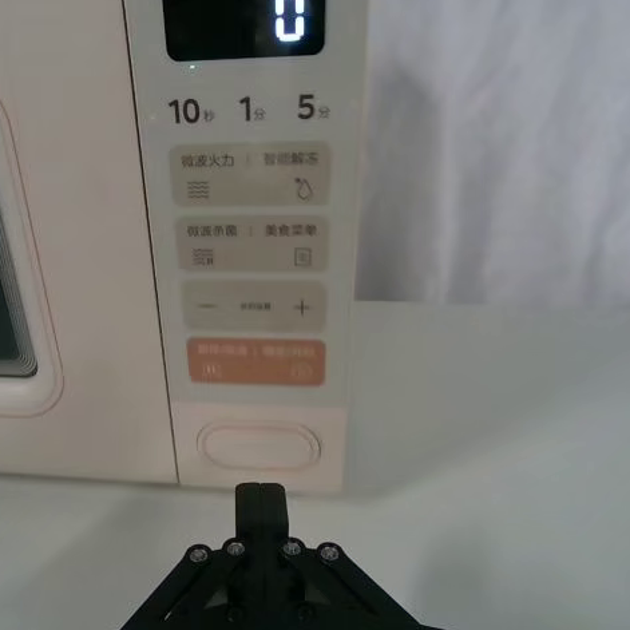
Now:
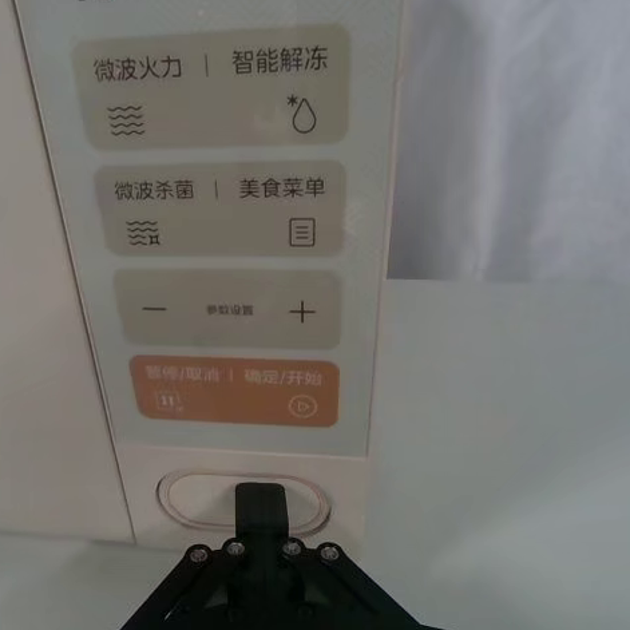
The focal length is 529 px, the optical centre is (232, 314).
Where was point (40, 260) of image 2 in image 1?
[133, 273]
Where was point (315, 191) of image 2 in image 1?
[310, 233]
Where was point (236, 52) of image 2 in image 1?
[265, 154]
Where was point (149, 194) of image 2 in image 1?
[208, 233]
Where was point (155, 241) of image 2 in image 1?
[210, 262]
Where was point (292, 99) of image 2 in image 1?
[297, 180]
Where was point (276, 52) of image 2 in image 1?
[289, 154]
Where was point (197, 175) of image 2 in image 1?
[239, 222]
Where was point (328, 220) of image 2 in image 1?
[318, 249]
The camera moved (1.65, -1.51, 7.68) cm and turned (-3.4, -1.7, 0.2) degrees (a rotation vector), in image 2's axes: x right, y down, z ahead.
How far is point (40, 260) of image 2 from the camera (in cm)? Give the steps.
Same point in image 1: (133, 273)
Lens distortion: small
With the camera's turn undone = (133, 273) rotated by (3.4, 1.7, -0.2) degrees = (148, 242)
Parallax in x = 148 - 40 = 108 px
Pixels from centre = 148 - 232 = -84 px
Depth = (focal length * move right - pixels from centre * move ahead) / parallax = (529 * 1.65 - (-84) * 7.68) / 108 = (872.85 - (-645.12)) / 108 = 1517.97 / 108 = 14.1 cm
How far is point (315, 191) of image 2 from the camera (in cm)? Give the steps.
Same point in image 1: (310, 233)
Lens distortion: small
With the camera's turn undone = (310, 233) rotated by (3.4, 1.7, -0.2) degrees = (327, 200)
Parallax in x = 327 - 315 = 12 px
Pixels from centre = 327 - 232 = 95 px
Depth = (focal length * move right - pixels from centre * move ahead) / parallax = (529 * 1.65 - 95 * 7.68) / 12 = (872.85 - 729.6) / 12 = 143.25 / 12 = 11.9 cm
